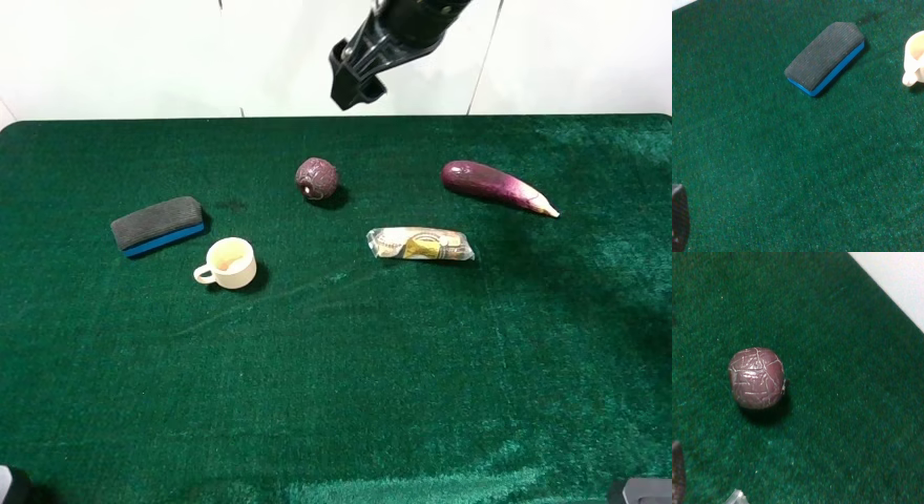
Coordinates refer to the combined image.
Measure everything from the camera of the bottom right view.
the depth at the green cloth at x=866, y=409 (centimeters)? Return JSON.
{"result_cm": 35.6}

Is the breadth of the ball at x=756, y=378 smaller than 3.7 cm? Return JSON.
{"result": false}

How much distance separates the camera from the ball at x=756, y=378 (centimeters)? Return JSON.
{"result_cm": 28.0}

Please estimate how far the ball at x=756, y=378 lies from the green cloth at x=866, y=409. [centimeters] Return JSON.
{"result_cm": 14.0}

